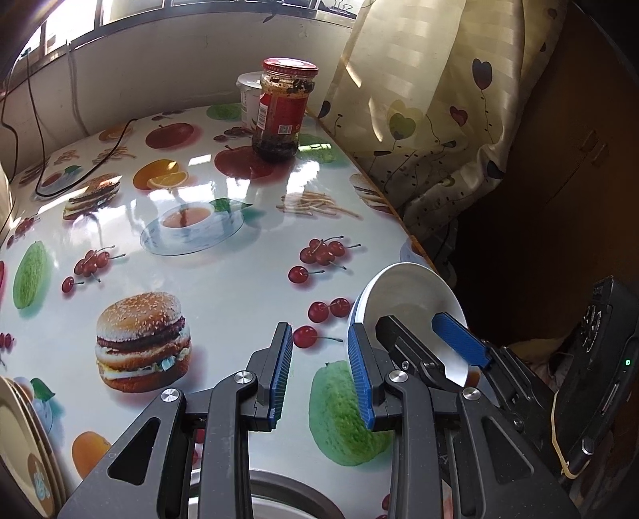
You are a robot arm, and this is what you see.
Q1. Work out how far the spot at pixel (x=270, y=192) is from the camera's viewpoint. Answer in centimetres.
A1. 26.9 cm or so.

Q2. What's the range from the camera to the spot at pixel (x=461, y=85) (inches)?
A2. I'd say 13.1 in.

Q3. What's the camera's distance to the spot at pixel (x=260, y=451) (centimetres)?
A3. Roughly 13.6 cm from the viewpoint.

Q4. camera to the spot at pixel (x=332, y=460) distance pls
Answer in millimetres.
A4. Estimated at 143 mm.

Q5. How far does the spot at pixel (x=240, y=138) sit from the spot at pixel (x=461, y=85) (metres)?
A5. I'd say 0.451 m.

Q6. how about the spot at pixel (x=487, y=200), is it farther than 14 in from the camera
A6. Yes

